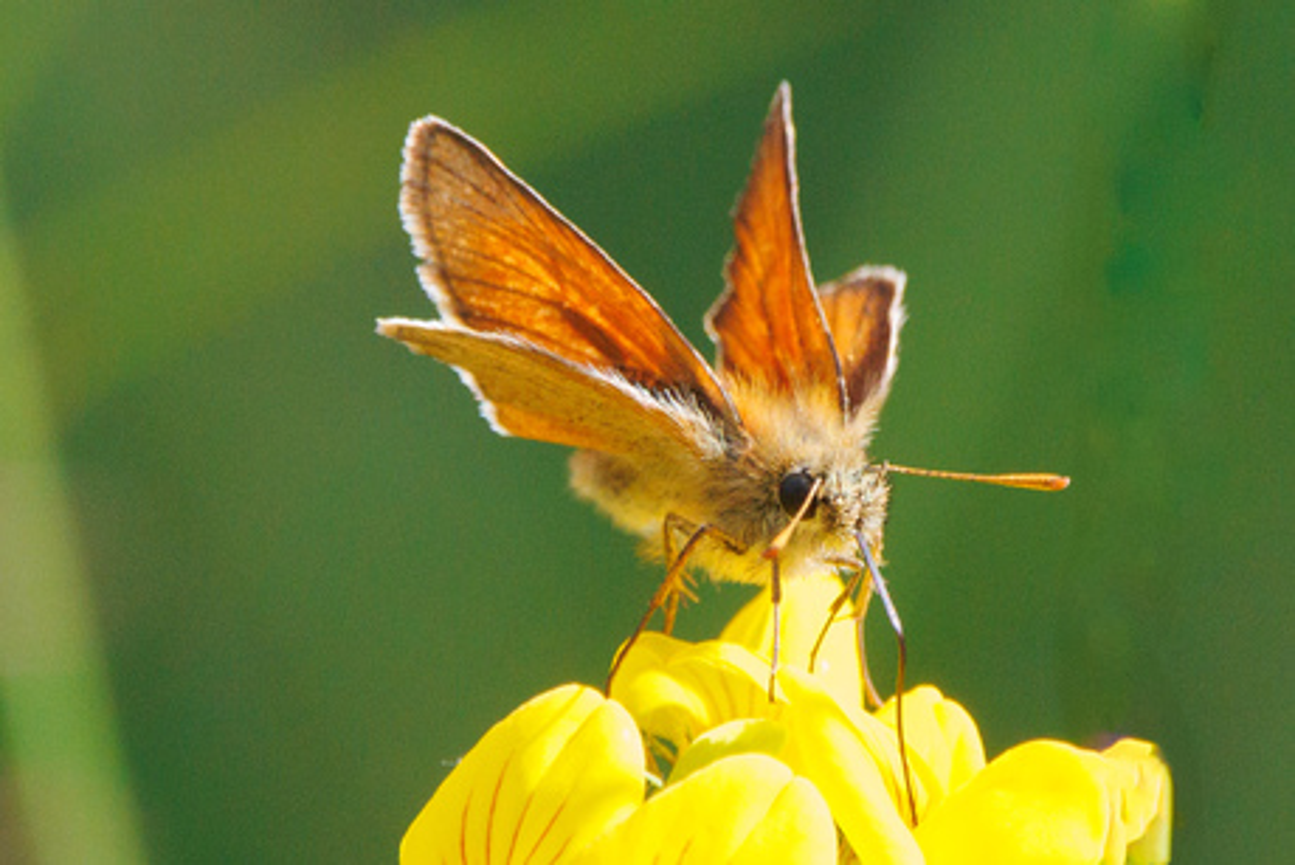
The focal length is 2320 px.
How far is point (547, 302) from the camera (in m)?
0.069
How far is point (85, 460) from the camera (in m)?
0.076
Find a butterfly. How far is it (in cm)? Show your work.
Location: (654, 390)
Edges: (401, 204), (1059, 486)
Size in the image = √((1059 - 401)² + (486 - 204)²) = 716 px
Physical size ≈ 2.1 cm
Distance from the camera = focal length × physical size / size in the image = 2320 × 2.1 / 716 = 6.8 cm
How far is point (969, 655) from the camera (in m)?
0.074
